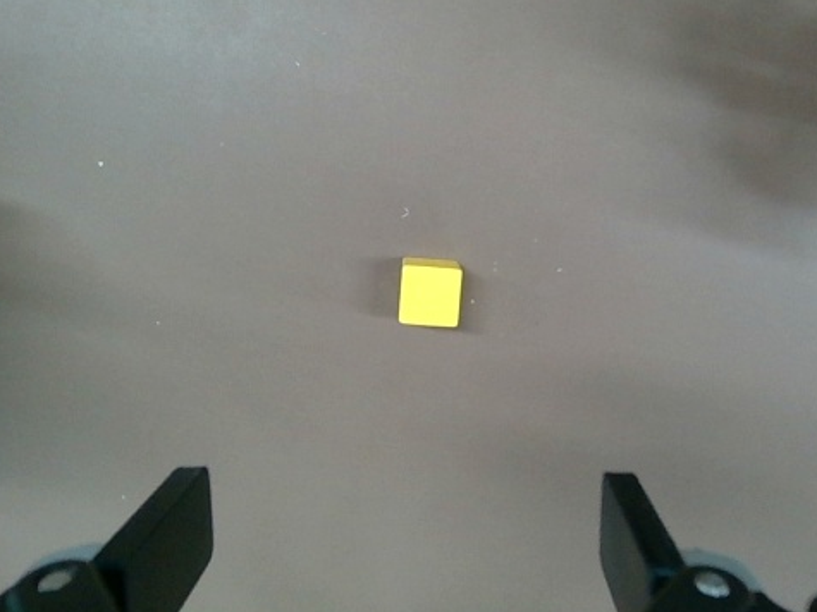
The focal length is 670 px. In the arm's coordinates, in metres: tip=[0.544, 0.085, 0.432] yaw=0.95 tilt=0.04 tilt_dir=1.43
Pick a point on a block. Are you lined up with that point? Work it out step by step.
Block: at (429, 294)
Going straight down, the gripper lands at: (422, 273)
Gap right in the picture: about 0.004 m
Gap up in the picture: about -0.018 m
Picture right, in the arm's axes = (cos(yaw), sin(yaw)) = (cos(0.95), sin(0.95)) = (0.582, 0.813)
Picture up, in the arm's axes = (-sin(yaw), cos(yaw)) = (-0.813, 0.582)
Move = gap right * picture right + gap up * picture up = 0.004 * (0.582, 0.813) + (-0.018) * (-0.813, 0.582) = (0.017, -0.007) m
Target = tip + move = (0.544, 0.085) + (0.017, -0.007) = (0.561, 0.078) m
Length of the move = sqrt(0.017^2 + (-0.007)^2) = 0.018 m
Lined up (within 0.02 m)? 0.018 < 0.02, so yes
